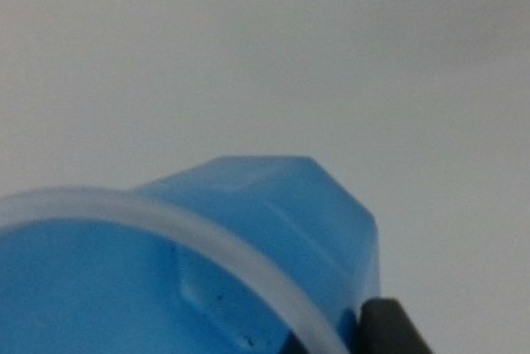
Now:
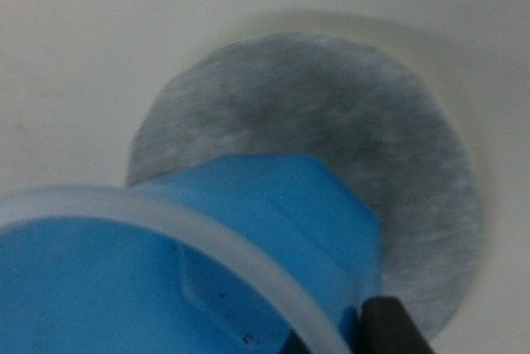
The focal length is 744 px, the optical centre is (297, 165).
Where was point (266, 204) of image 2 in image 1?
moved
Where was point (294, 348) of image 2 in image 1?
on the gripper
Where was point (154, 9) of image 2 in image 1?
out of view
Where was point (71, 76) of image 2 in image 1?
out of view
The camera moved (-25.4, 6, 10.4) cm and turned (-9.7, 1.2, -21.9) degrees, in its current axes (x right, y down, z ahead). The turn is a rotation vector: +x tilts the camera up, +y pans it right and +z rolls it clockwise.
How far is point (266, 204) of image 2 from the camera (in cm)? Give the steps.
Match in image 1: it moved, so can't triangulate
Depth by eye ≈ 17.0 cm
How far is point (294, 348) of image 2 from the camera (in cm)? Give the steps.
Match in image 1: it moves with the camera, so can't triangulate
Depth by eye ≈ 9.9 cm
